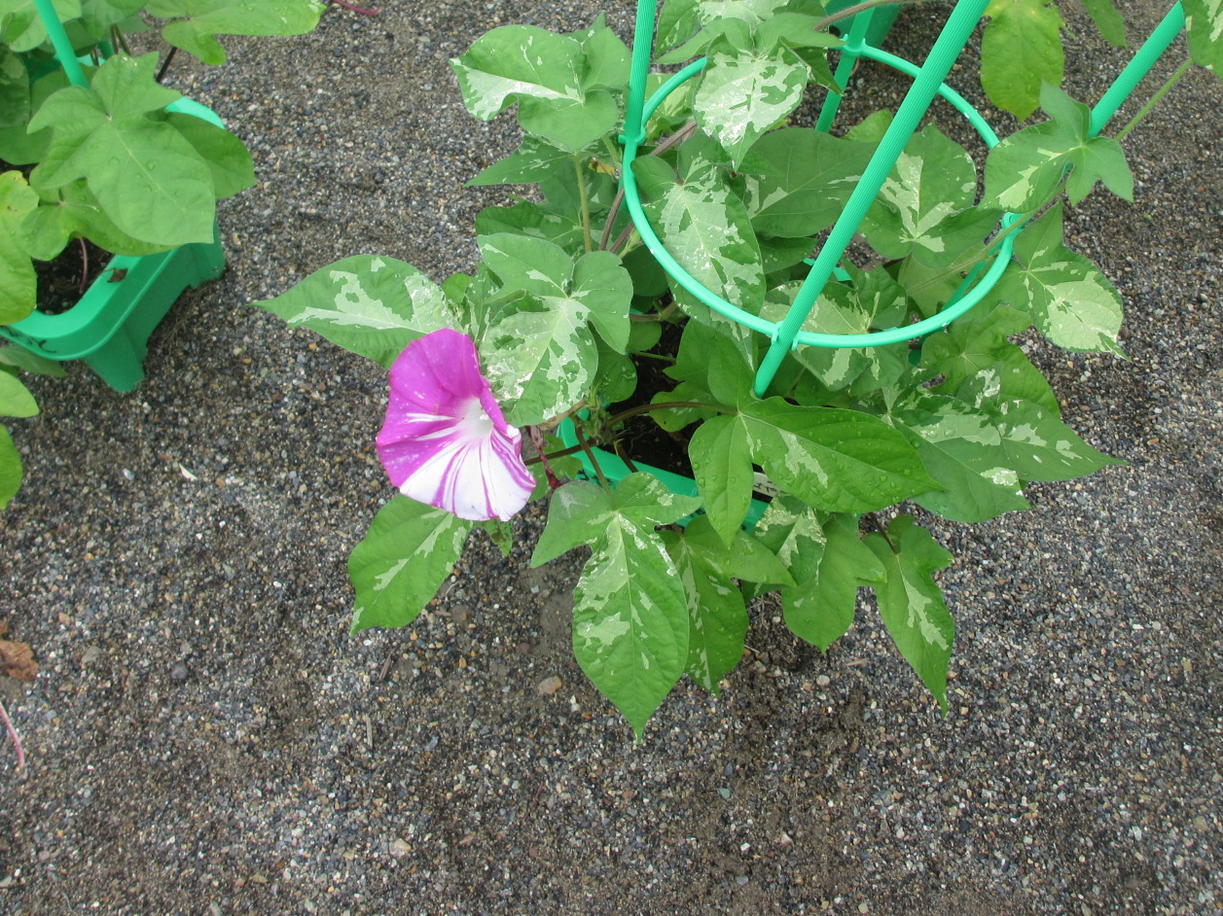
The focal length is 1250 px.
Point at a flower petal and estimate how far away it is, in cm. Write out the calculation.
Location: (449, 432)
Endpoints: (411, 343), (487, 517)
Size in the image = √((487 − 411)² + (517 − 343)²) = 190 px
True size ≈ 7.4 cm
Distance = focal length × true size / size in the image = 1250 × 7.4 / 190 = 48.7 cm
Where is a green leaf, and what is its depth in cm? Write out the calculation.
Location: (625, 589)
Endpoints: (605, 492), (640, 735)
Size in the image = √((640 − 605)² + (735 − 492)²) = 246 px
True size ≈ 9.9 cm
Distance = focal length × true size / size in the image = 1250 × 9.9 / 246 = 50.3 cm
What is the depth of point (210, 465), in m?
0.780
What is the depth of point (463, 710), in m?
0.715
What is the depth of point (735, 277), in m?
0.491
